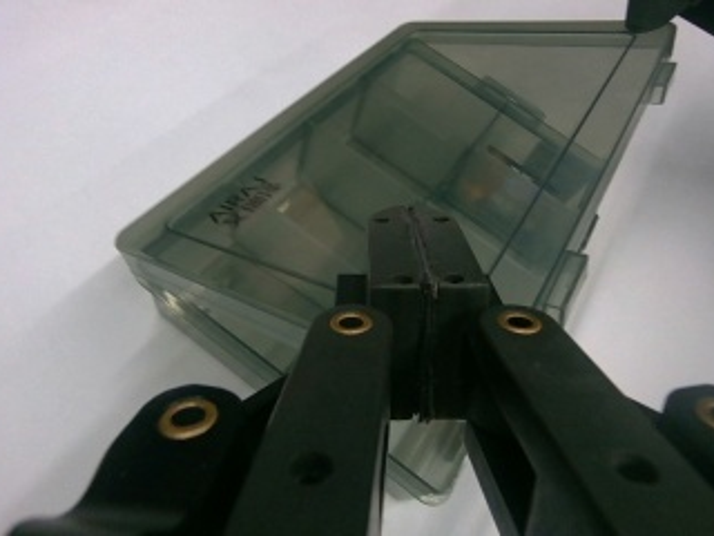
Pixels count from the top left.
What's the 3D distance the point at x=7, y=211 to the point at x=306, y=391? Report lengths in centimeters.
20.2
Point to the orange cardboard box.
no orange cardboard box in this image
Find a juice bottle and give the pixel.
not visible
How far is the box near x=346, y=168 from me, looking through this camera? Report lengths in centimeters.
25.6
